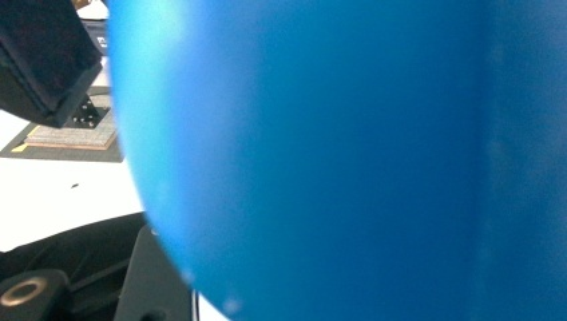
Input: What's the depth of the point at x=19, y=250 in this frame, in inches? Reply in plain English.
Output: Looking through the camera, the point at x=19, y=250 is about 14.5 inches away.
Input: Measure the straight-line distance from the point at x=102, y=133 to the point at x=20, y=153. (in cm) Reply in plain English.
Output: Going straight from the point at x=102, y=133 to the point at x=20, y=153 covers 43.7 centimetres.
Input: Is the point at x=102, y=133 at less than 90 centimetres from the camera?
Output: No
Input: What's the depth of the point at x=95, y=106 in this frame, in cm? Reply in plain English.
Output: The point at x=95, y=106 lies at roughly 199.8 centimetres from the camera.
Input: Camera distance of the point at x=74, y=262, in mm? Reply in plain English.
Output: Looking through the camera, the point at x=74, y=262 is about 365 millimetres away.
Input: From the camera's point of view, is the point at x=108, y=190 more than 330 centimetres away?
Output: No
